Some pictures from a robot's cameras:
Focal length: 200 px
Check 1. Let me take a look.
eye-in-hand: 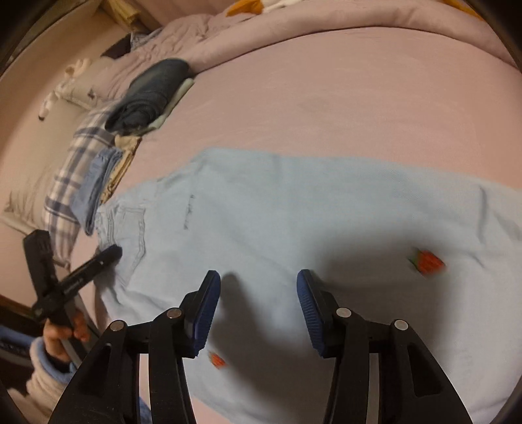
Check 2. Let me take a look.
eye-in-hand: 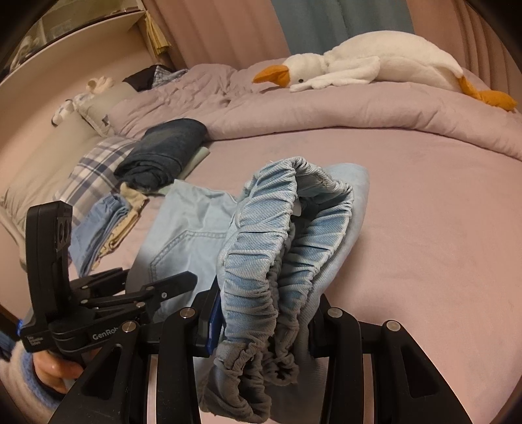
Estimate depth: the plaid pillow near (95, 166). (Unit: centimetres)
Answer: 47 cm.
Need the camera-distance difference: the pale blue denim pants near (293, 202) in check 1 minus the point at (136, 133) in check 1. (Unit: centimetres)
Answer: -25 cm.
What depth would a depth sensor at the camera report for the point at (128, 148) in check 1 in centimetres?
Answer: 37 cm.
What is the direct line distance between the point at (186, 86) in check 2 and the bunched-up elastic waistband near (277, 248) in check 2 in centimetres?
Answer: 106 cm.
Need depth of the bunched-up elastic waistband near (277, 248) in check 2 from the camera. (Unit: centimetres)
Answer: 7 cm.
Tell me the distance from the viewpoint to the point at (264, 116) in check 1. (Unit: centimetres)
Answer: 19 cm.
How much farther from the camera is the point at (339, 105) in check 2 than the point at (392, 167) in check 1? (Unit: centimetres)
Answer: 24 cm.
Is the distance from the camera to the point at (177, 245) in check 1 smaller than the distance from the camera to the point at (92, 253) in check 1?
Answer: Yes.
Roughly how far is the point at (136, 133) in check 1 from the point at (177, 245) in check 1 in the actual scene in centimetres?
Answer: 39 cm.
